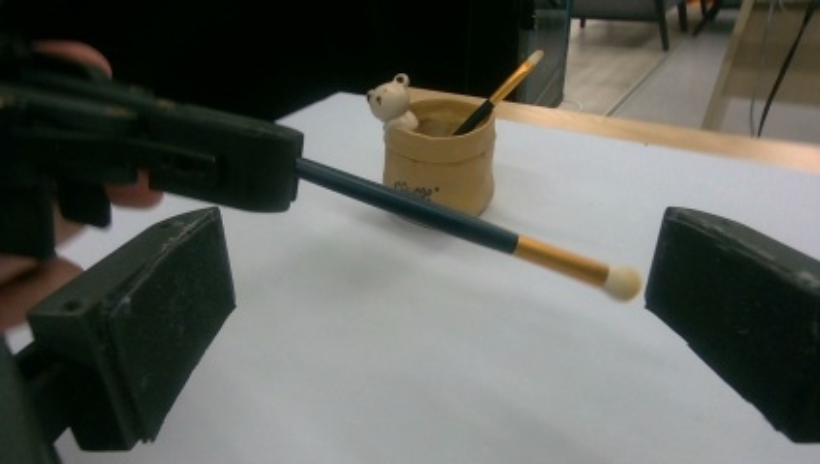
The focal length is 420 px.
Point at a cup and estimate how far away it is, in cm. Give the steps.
Position in the image: (436, 161)
Edge pixels: (386, 153), (492, 159)
Apparent size = √((492 - 386)² + (159 - 153)²) = 106 px
Real size ≈ 7.4 cm
Depth = focal length × real size / apparent size = 420 × 7.4 / 106 = 29.3 cm
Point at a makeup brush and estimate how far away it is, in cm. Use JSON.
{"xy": [470, 122], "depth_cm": 29.3}
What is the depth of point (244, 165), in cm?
12.1
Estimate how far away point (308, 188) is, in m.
0.386
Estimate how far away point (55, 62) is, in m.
0.146
